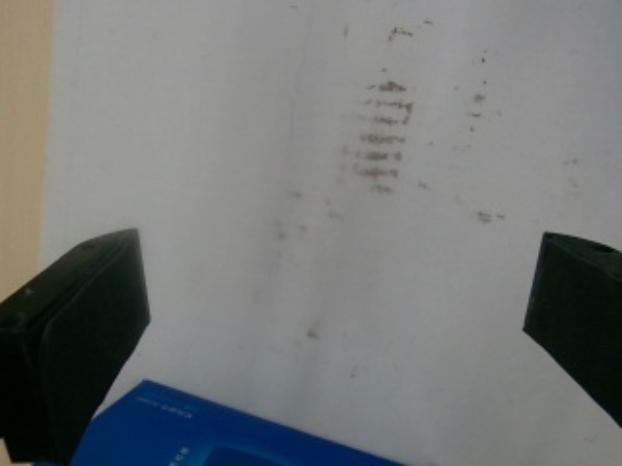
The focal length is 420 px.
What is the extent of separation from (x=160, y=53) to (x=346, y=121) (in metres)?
0.15

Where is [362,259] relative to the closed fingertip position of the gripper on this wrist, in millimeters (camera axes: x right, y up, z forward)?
(31, -11, 182)

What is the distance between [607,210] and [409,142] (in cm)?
12.6

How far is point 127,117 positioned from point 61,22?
0.09 meters

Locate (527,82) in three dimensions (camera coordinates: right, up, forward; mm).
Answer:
(132, 92, 261)

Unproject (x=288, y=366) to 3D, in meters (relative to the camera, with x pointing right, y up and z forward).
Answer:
(-0.017, -0.101, 0.319)

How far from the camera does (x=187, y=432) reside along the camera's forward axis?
296 millimetres

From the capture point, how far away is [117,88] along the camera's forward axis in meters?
0.32

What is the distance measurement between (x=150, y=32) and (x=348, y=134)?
16.5cm

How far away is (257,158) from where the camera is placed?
30.1 centimetres

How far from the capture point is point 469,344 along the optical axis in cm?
29.0

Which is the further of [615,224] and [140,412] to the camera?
[140,412]

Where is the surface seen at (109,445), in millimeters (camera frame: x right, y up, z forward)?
(-131, -139, 268)

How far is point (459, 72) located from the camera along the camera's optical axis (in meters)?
0.27

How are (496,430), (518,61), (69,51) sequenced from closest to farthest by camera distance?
(518,61)
(496,430)
(69,51)

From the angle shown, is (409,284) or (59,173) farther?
(59,173)

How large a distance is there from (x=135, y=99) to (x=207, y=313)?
17.2cm

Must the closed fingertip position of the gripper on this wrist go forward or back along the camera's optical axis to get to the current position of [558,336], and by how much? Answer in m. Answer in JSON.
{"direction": "back", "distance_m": 0.032}

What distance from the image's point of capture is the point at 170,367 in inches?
13.44

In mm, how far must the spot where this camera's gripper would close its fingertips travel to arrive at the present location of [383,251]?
184

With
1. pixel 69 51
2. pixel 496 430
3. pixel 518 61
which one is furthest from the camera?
pixel 69 51

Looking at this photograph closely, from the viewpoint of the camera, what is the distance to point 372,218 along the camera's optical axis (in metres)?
0.29

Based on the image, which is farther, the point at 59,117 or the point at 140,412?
the point at 59,117

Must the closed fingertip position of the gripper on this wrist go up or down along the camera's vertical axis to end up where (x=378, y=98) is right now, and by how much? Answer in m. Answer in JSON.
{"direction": "up", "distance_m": 0.096}

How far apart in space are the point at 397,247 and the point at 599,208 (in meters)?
0.12

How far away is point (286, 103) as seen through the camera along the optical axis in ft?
0.96

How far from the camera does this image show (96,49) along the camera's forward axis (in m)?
0.31
